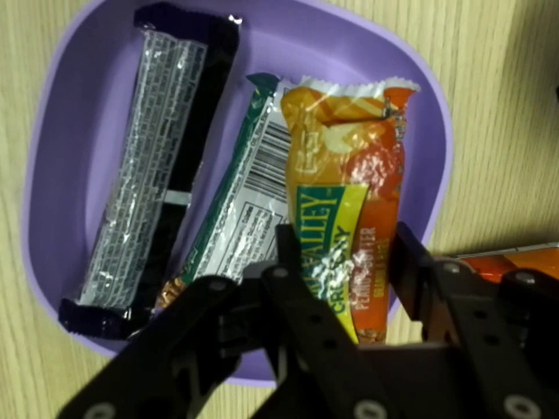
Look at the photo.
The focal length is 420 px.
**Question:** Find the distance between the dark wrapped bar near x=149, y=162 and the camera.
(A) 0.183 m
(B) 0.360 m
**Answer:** (A)

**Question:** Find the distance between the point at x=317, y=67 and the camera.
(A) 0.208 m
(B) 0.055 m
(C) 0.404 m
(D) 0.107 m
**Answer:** (A)

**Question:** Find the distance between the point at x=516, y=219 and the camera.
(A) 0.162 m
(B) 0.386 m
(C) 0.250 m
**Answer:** (C)

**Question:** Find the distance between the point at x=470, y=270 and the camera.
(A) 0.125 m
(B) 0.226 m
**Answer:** (A)

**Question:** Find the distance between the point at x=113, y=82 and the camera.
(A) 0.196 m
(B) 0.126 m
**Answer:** (A)

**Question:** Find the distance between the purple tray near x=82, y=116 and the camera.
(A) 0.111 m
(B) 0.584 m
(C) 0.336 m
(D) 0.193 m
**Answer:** (D)

